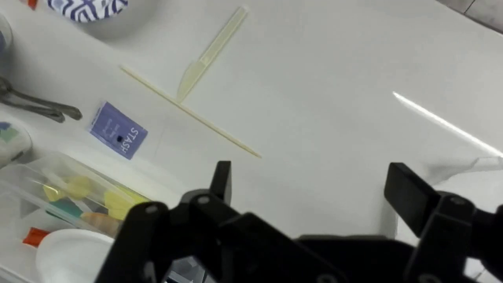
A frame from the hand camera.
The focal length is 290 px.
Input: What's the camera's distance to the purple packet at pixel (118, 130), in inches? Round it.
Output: 17 inches.
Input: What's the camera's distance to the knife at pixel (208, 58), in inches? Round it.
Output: 14 inches.
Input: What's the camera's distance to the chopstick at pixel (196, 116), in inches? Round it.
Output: 15 inches.
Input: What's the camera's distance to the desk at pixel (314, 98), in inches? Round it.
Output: 14 inches.
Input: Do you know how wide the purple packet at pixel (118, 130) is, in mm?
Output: 76 millimetres.
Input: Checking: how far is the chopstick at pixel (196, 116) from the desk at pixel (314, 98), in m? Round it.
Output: 0.16 metres.
